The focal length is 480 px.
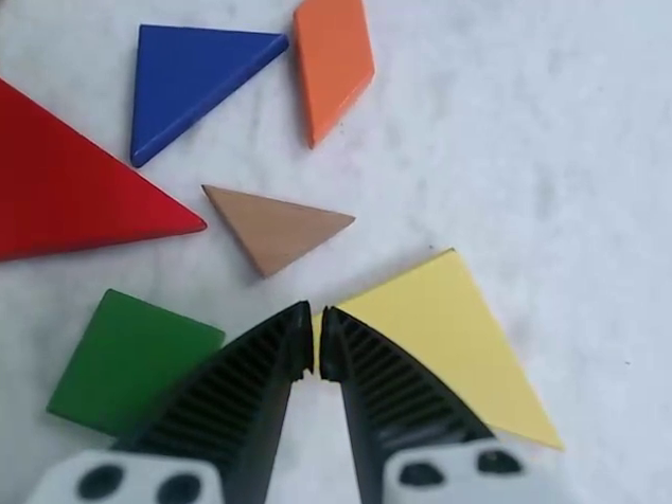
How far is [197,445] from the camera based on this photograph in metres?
0.083

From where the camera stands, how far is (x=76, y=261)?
0.479 ft

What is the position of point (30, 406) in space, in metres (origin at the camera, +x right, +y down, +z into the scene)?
(-0.085, 0.043, 0.136)

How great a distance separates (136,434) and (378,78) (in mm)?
135

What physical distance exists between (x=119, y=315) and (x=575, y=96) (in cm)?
17.0

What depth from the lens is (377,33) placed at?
0.567ft

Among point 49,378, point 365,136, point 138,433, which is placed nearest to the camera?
point 138,433

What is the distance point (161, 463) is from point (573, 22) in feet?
0.656

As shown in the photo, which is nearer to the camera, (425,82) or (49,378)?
(49,378)

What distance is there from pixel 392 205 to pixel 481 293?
4.1 centimetres

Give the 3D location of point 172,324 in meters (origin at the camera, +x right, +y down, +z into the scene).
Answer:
(-0.045, 0.020, 0.134)

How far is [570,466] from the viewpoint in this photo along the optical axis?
0.146 metres

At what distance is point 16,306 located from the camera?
14.1 centimetres

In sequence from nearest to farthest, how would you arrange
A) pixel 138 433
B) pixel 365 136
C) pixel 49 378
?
pixel 138 433, pixel 49 378, pixel 365 136

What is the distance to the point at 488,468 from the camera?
0.244ft

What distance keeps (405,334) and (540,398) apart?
0.156ft

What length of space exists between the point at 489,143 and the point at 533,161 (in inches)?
0.67

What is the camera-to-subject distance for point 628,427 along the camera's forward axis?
0.491 ft

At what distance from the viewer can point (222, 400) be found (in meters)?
0.093

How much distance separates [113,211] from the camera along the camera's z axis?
141mm

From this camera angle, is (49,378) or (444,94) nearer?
(49,378)

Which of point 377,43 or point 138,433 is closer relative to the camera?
point 138,433

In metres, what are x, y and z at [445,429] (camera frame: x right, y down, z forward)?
(0.020, 0.032, 0.085)
